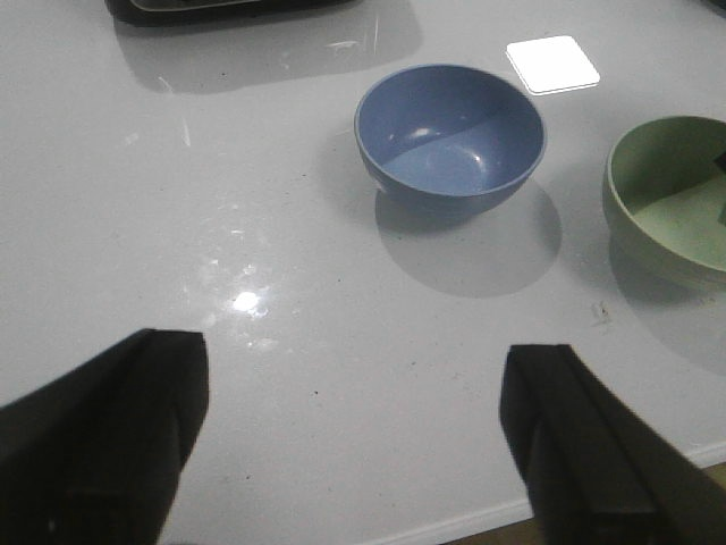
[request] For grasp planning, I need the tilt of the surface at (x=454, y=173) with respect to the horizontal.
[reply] 3 deg
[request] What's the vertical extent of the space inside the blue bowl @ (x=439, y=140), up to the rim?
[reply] 0.052 m
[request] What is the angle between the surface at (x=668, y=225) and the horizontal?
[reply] 3 deg
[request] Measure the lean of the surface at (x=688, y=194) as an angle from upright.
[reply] 42 deg
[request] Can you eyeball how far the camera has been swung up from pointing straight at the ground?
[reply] 33 deg
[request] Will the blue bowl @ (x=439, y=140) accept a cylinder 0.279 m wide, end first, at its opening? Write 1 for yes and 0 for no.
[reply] 0
